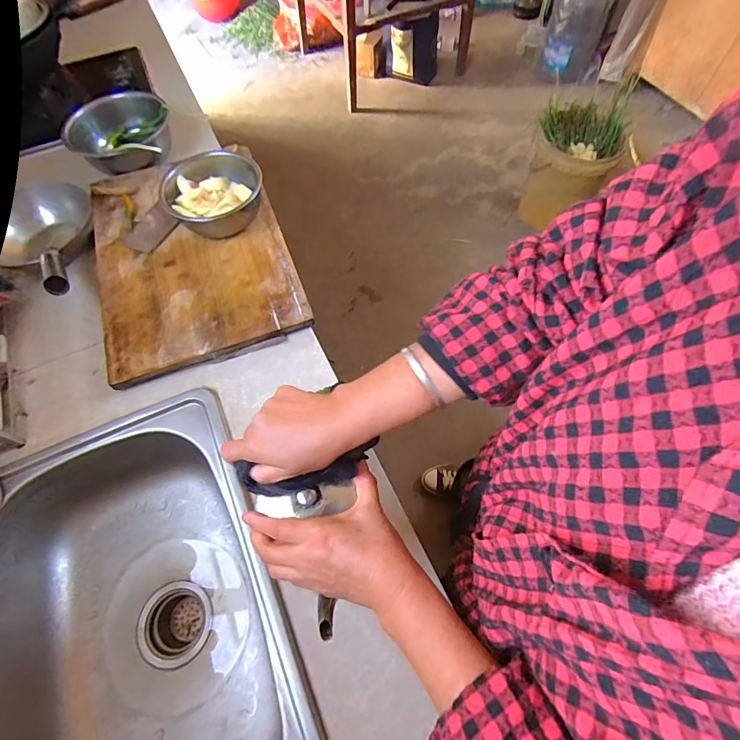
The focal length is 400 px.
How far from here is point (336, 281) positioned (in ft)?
5.145

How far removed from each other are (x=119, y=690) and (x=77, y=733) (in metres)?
0.056

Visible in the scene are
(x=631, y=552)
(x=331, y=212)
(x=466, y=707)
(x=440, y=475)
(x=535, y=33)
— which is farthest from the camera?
(x=535, y=33)

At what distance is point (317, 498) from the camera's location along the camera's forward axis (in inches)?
14.67

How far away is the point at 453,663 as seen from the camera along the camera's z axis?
0.278 meters

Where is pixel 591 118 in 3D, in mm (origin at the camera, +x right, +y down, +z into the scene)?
(812, -922, 1481)

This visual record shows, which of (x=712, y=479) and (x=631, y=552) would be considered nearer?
(x=712, y=479)

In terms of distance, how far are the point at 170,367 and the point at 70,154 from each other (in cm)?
51.3

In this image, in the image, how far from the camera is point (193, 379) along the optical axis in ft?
2.026

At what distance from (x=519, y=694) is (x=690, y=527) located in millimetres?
174

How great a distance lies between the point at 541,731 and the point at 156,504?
619 mm

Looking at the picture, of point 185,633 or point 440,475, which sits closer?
point 185,633

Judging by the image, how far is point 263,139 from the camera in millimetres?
2007

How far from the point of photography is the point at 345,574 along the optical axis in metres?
0.331

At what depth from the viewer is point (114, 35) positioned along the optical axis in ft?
3.150

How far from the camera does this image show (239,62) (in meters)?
2.165

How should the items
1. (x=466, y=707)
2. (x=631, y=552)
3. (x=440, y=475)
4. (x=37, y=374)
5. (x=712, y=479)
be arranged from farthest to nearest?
(x=440, y=475) → (x=37, y=374) → (x=466, y=707) → (x=631, y=552) → (x=712, y=479)

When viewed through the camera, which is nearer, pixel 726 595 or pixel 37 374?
pixel 726 595

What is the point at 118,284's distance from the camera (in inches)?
26.30

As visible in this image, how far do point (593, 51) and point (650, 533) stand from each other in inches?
107.52

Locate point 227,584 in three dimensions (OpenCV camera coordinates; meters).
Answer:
(-0.219, 0.330, 0.624)

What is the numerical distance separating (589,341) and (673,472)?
0.081 m

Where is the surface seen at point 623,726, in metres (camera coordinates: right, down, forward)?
(0.117, 0.164, 0.187)
